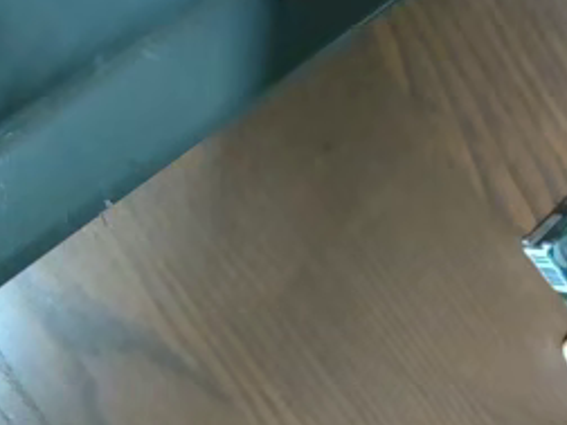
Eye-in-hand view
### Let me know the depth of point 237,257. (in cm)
38.5 cm

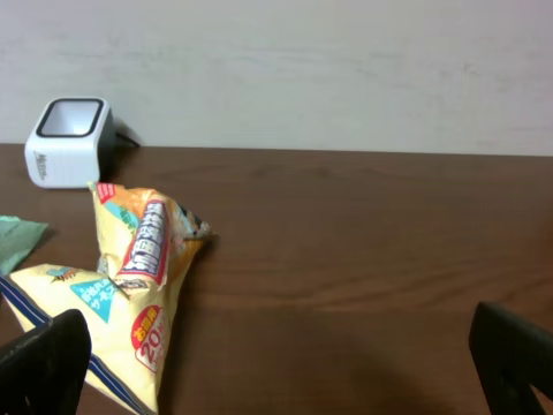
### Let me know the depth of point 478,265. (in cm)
36.9 cm

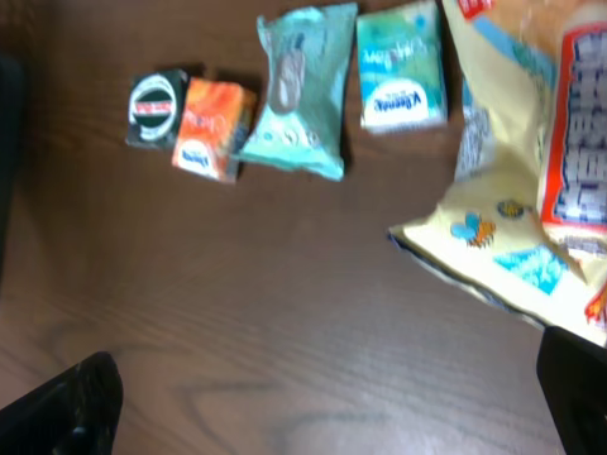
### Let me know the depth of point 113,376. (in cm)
9.4 cm

